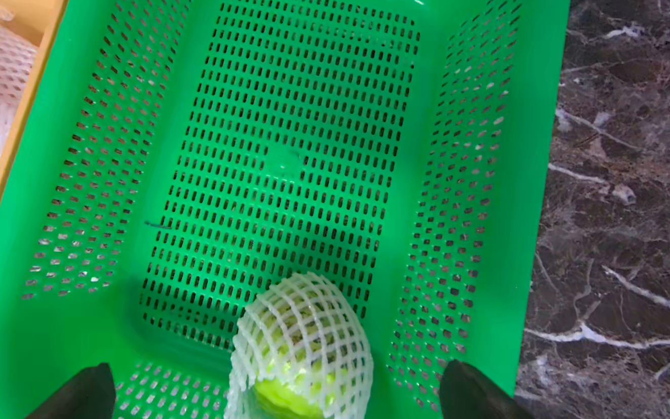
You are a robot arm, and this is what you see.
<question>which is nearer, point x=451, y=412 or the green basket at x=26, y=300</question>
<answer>Point x=451, y=412, I think.</answer>
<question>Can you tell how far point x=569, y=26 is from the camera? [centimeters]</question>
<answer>About 31.5 cm from the camera.</answer>
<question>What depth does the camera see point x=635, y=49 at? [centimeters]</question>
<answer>Point x=635, y=49 sits about 32.0 cm away.</answer>
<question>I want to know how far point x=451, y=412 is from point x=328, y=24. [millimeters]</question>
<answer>The distance is about 268 mm.</answer>
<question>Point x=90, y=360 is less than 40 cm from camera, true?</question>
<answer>yes</answer>
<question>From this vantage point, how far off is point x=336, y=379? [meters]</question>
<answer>About 0.178 m from the camera.</answer>
